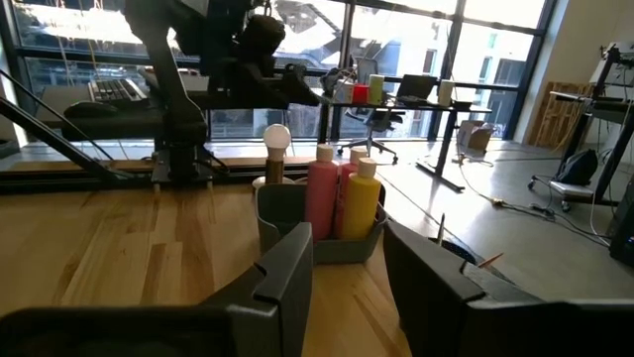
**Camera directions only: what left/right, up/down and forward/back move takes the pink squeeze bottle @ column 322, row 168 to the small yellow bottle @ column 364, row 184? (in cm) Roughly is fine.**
right by 6 cm, then down by 3 cm, then back by 4 cm

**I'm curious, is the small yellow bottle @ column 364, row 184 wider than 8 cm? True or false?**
false

